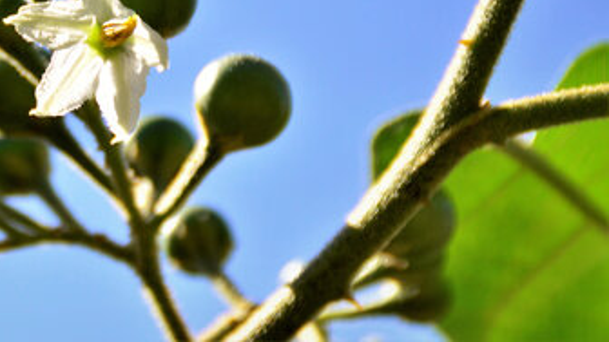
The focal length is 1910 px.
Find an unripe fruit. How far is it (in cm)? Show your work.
Pixel: (241, 102)
Edge pixels: (202, 69), (280, 133)
Size in pixels = √((280 - 202)² + (133 - 69)²) = 101 px
Actual size ≈ 1.3 cm
Depth = focal length × actual size / size in pixels = 1910 × 1.3 / 101 = 24.6 cm
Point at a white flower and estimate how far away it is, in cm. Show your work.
Pixel: (93, 55)
Edge pixels: (49, 2), (138, 116)
Size in pixels = √((138 - 49)² + (116 - 2)²) = 145 px
Actual size ≈ 1.7 cm
Depth = focal length × actual size / size in pixels = 1910 × 1.7 / 145 = 22.4 cm
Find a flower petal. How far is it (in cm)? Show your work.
Pixel: (122, 93)
Edge pixels: (116, 142), (125, 53)
Size in pixels = √((125 - 116)² + (142 - 53)²) = 89 px
Actual size ≈ 1.1 cm
Depth = focal length × actual size / size in pixels = 1910 × 1.1 / 89 = 23.6 cm
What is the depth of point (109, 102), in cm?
22.6
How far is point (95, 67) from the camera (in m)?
0.228
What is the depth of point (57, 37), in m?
0.226
